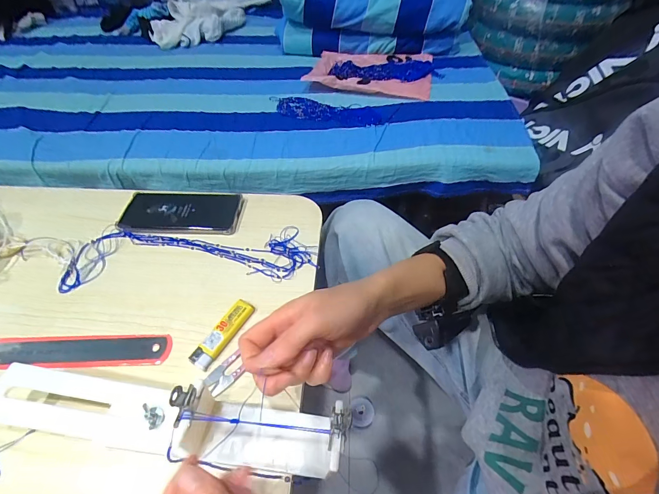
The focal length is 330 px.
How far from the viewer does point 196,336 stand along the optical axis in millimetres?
358

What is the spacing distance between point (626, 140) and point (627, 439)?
202mm

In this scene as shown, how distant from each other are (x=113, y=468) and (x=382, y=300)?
0.875ft

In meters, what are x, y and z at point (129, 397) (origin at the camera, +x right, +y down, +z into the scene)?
(-0.179, 0.135, 0.292)

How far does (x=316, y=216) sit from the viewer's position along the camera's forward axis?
47.4 cm

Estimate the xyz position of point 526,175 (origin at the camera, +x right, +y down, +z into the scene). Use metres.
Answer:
(0.379, -0.137, 0.630)

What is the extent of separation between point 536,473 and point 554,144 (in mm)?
674

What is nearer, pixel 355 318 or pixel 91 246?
pixel 355 318

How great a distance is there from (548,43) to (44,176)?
4.070ft

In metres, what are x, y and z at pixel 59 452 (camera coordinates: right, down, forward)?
(-0.237, 0.180, 0.286)

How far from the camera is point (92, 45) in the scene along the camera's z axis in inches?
39.68

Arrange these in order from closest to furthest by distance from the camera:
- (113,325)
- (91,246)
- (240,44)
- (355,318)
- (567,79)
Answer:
1. (355,318)
2. (113,325)
3. (91,246)
4. (567,79)
5. (240,44)

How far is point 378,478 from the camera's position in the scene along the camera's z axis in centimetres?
68.5

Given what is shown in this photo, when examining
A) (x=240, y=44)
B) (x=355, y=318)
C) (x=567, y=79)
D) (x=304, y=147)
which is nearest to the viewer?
(x=355, y=318)

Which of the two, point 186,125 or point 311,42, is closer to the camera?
point 186,125

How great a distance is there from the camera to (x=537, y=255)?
32.6 cm

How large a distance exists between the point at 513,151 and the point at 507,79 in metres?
0.475

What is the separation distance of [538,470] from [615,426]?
0.127 m

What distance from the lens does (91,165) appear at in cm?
63.5

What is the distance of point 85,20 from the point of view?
3.662 ft

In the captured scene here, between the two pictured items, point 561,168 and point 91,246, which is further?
point 561,168

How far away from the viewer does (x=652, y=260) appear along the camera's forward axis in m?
0.203

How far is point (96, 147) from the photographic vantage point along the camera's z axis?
65.3cm
